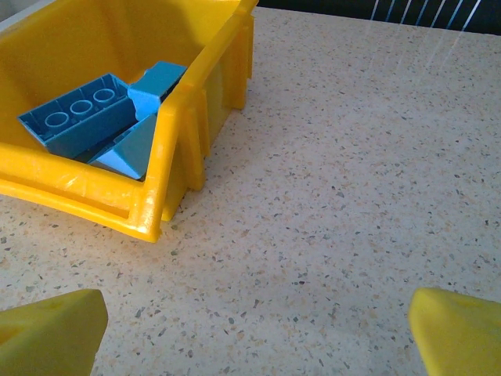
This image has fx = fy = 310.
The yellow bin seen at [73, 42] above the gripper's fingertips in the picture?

Yes.

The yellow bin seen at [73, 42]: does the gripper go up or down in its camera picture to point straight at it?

Up.

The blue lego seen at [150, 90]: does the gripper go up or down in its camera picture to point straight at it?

Up.

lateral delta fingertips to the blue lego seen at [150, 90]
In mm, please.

Left 56mm.

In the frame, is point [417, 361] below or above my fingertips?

Below.

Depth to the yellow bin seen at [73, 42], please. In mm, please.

208mm.

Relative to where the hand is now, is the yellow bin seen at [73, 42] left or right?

Left.

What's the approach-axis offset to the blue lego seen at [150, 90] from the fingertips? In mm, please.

103mm.

